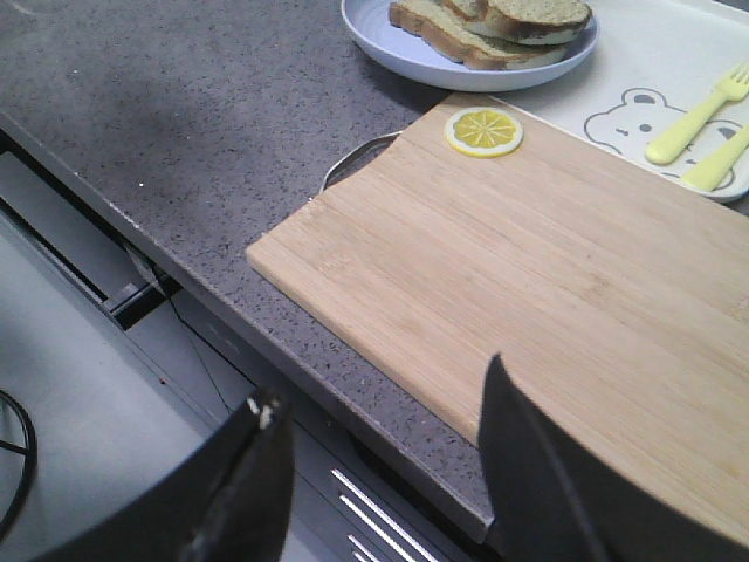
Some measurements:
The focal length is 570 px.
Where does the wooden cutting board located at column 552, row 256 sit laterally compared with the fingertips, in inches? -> 4.3 in right
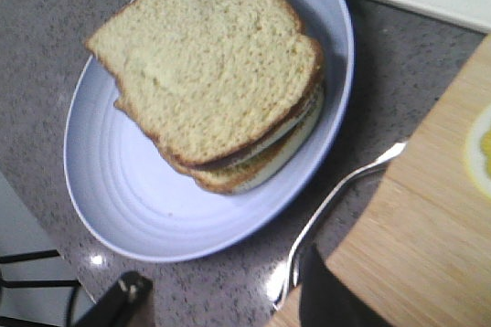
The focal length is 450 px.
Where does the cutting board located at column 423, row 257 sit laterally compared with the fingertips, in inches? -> 3.5 in right
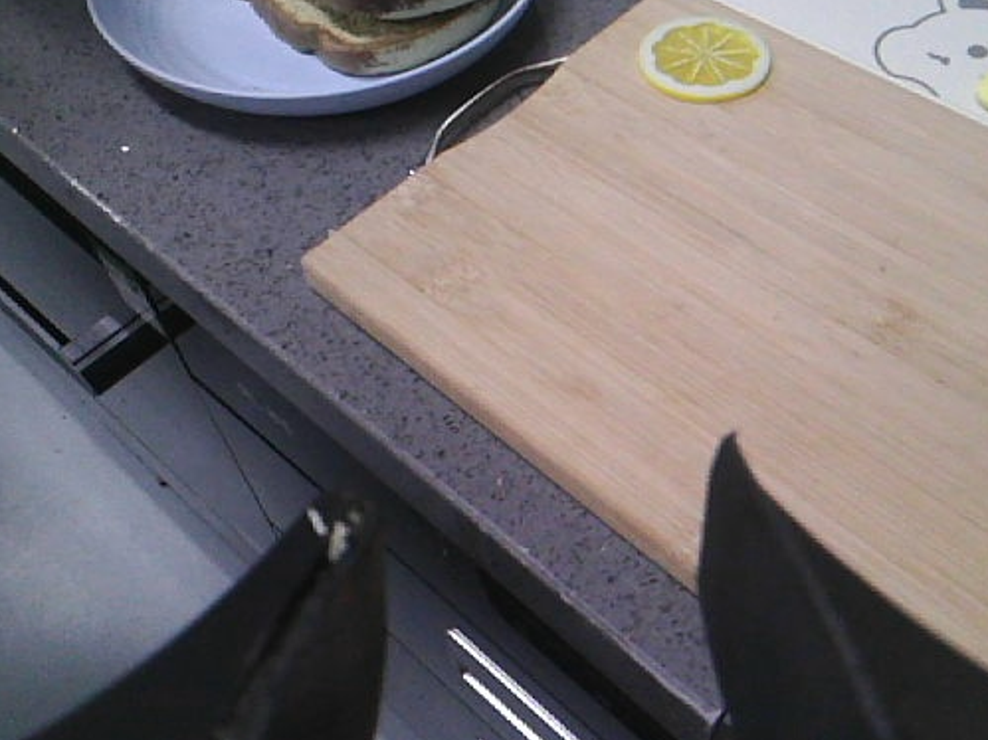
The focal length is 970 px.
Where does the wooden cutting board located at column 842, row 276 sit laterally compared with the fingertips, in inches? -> 4.6 in right
